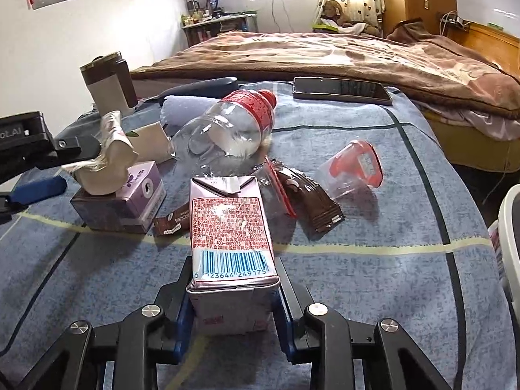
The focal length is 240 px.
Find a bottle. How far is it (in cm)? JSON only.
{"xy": [212, 144], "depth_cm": 18.2}
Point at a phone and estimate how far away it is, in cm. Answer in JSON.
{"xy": [324, 89], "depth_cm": 32.7}
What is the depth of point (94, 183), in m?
0.153
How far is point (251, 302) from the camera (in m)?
0.089
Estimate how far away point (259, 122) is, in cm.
21.0
